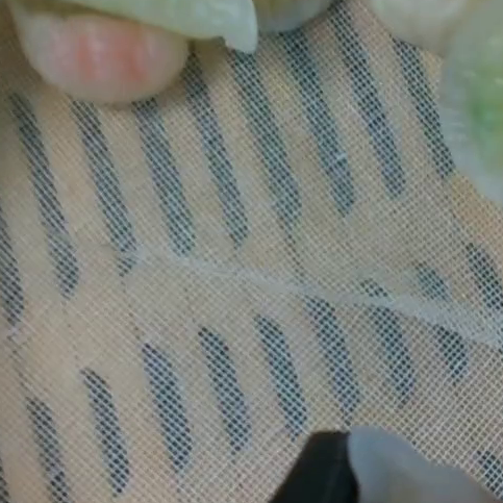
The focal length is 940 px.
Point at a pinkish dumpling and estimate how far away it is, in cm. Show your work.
Position in the image: (109, 58)
Edge pixels: (74, 97), (100, 12)
Apparent size = √((100 - 74)² + (97 - 12)²) = 89 px
Real size ≈ 2.2 cm
Depth = focal length · real size / apparent size = 940 · 2.2 / 89 = 23.2 cm
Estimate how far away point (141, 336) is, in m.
0.223
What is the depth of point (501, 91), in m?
0.221
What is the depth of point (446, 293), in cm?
23.1
